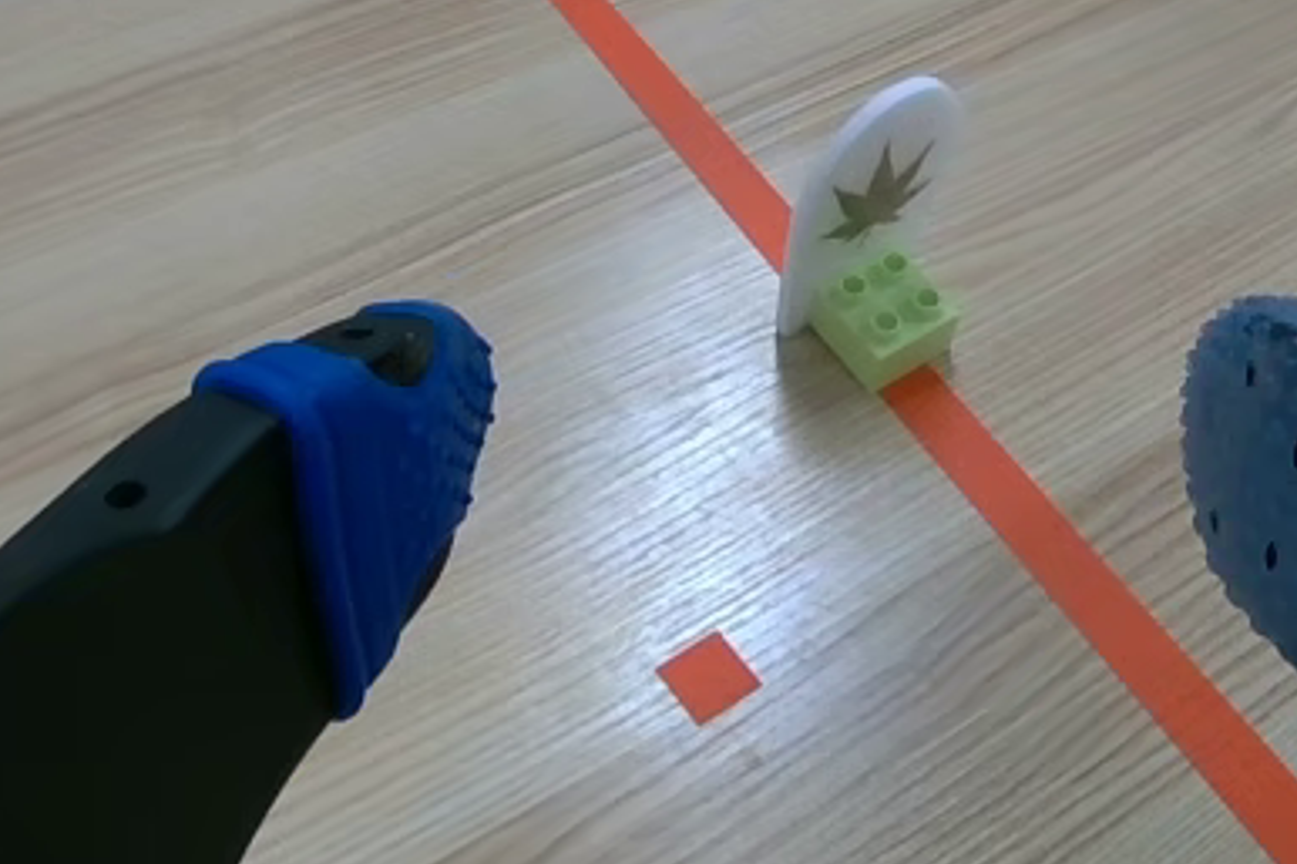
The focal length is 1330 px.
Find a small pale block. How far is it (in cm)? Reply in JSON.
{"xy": [882, 314], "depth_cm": 39.5}
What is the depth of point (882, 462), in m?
0.389
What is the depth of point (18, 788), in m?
0.075
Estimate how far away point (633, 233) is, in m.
0.445
